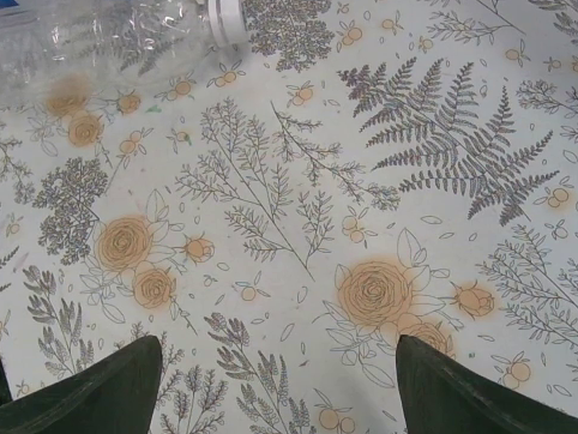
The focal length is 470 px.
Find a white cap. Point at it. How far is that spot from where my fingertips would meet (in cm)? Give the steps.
Where the fingertips would meet: pixel (277, 347), depth ≈ 14.9 cm
White cap: pixel (224, 11), depth ≈ 30.5 cm
Forward = object depth - fingertip depth = 30.5 - 14.9 = 15.6 cm
Right of the fingertips ≈ -3.6 cm
Down from the fingertips ≈ -19.9 cm
Straight-line distance = √(forward² + right² + down²) = √(15.6² + (-3.6)² + (-19.9)²) = 25.5 cm
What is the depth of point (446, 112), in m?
0.306
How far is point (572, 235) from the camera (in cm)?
26.8
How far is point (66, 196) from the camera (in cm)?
34.2
